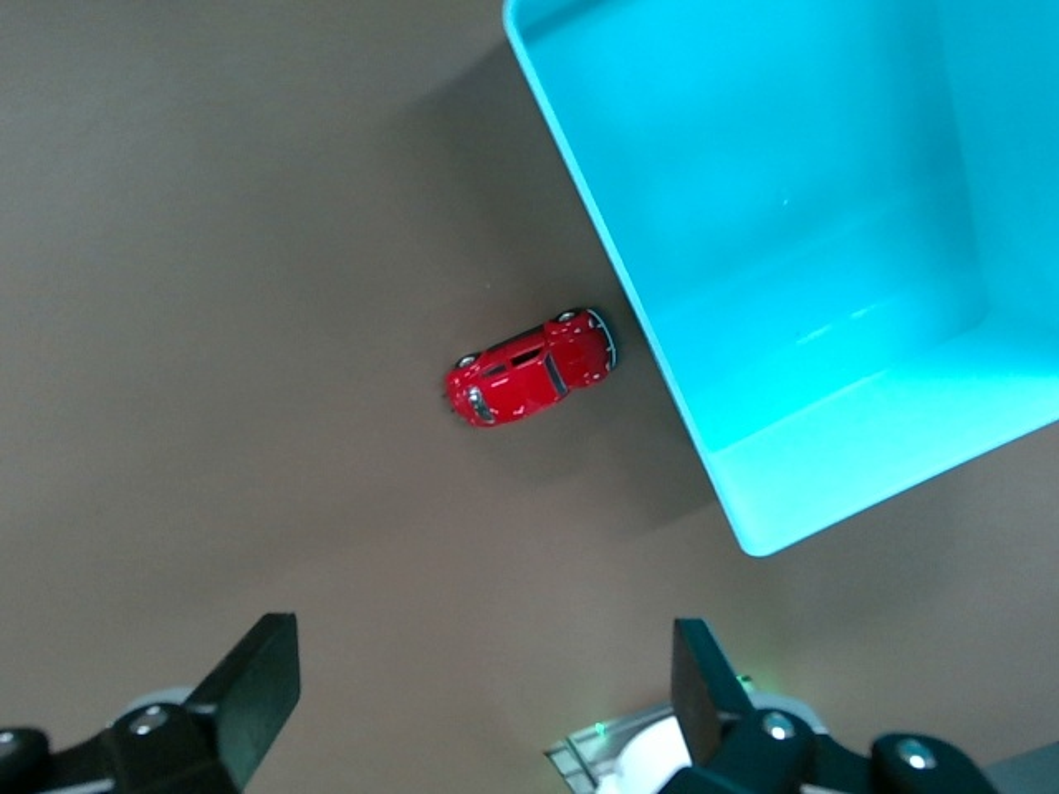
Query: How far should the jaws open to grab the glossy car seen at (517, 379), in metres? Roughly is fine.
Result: 0.04 m
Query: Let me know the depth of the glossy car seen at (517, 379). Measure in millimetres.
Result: 364 mm
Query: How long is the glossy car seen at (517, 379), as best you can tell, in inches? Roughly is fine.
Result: 4 in
